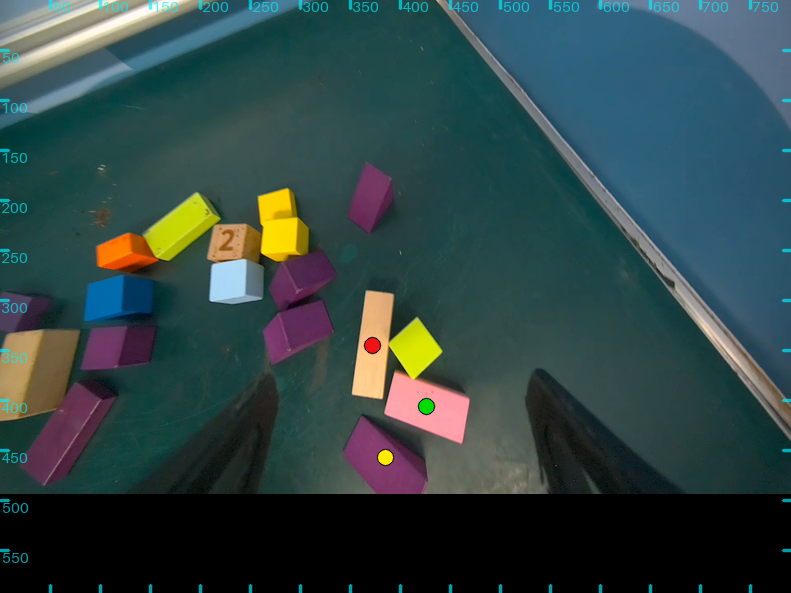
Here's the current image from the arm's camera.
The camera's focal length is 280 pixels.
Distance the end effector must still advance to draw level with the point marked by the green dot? Roughly 72 mm.
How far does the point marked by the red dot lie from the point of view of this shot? The camera is 226 mm from the point marked by the red dot.
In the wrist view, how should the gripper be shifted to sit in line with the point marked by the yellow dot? Jog 8 mm left and 136 mm down.
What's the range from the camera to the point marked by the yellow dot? Estimated at 200 mm.
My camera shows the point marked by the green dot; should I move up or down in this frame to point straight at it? The answer is down.
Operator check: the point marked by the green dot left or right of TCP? Right.
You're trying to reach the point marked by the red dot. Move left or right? I'd say left.
